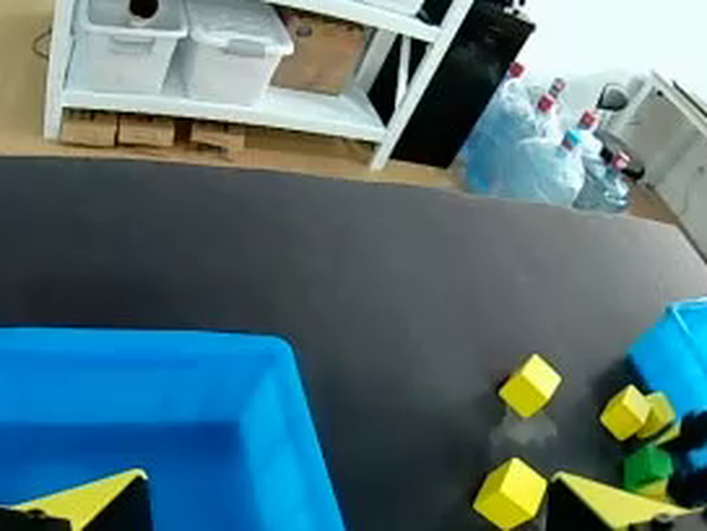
the surface at (x=141, y=89) depth (from camera): 1.43 metres
the surface at (x=684, y=24) observed depth: 2.34 metres
sensor-to-surface at (x=157, y=347) distance: 0.23 metres
the surface at (x=300, y=529) distance from the surface at (x=97, y=264): 0.21 metres
the surface at (x=518, y=123) / the surface at (x=113, y=212) distance: 1.74 metres
